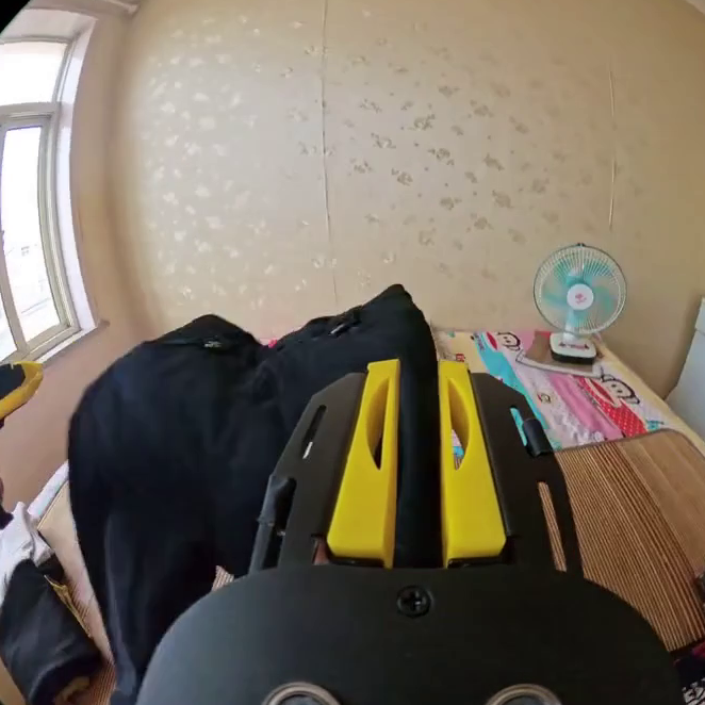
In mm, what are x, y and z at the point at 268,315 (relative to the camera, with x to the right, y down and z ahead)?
(-426, -186, 1495)

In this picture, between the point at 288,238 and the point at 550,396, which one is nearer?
the point at 550,396

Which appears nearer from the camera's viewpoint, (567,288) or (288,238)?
(567,288)

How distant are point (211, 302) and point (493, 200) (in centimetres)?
145.7

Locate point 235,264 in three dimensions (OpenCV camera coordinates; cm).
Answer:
(-59.1, -43.5, 142.1)

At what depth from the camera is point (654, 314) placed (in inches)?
39.98

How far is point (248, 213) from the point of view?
1302 millimetres

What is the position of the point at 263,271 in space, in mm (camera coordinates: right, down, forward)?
(-437, -391, 1404)

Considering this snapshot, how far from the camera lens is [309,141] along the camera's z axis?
1.109 meters

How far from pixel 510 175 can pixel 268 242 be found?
1095 millimetres

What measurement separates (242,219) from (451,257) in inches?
38.72

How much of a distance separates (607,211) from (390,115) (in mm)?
1024

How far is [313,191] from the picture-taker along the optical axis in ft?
3.929

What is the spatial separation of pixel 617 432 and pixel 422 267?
980 mm

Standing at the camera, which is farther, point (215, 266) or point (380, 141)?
point (215, 266)

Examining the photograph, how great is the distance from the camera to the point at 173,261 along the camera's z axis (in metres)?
1.484

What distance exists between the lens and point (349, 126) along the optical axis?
3.441 ft

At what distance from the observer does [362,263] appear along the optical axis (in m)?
1.288

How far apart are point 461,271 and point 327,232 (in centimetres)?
60.9

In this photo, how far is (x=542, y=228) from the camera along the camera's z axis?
103.0 cm

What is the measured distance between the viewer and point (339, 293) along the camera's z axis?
1.370 m
